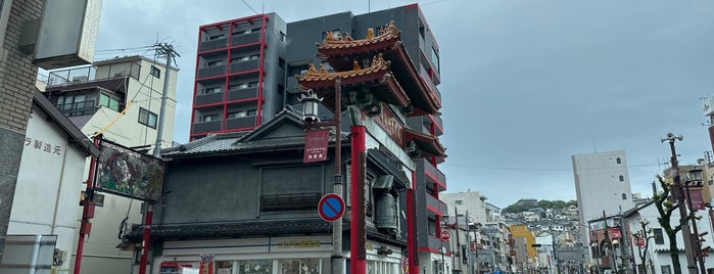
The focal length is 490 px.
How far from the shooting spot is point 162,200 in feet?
77.4

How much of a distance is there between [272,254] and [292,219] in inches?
68.5

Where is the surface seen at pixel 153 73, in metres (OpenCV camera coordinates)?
(-19.33, -6.07, 46.34)

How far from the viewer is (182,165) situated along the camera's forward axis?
24.2m

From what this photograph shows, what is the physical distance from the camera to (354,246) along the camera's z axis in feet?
51.0

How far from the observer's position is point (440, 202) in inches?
1946

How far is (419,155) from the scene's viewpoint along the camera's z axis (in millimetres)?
24172

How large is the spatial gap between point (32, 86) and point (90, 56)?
1.68 m

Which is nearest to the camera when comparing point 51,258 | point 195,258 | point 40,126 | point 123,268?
point 51,258

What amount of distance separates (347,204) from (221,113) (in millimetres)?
45983

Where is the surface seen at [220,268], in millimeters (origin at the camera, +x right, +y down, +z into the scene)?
(-6271, 6013, 22328)

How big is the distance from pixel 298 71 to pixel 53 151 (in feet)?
152

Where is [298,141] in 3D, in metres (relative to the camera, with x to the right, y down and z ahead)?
(-2.74, 0.22, 22.91)

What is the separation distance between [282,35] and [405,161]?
49.8 meters

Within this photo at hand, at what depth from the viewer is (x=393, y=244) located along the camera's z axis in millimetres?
27234

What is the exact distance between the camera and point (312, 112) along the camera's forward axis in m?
15.1

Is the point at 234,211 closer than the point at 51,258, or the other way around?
the point at 51,258

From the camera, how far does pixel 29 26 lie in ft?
25.0

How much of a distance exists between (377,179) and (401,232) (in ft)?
29.5

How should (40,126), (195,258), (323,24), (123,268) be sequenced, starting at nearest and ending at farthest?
1. (40,126)
2. (195,258)
3. (123,268)
4. (323,24)

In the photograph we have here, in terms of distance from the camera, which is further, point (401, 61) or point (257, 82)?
point (257, 82)

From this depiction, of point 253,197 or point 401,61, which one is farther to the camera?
point 253,197

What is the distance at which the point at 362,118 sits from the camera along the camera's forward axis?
1734cm
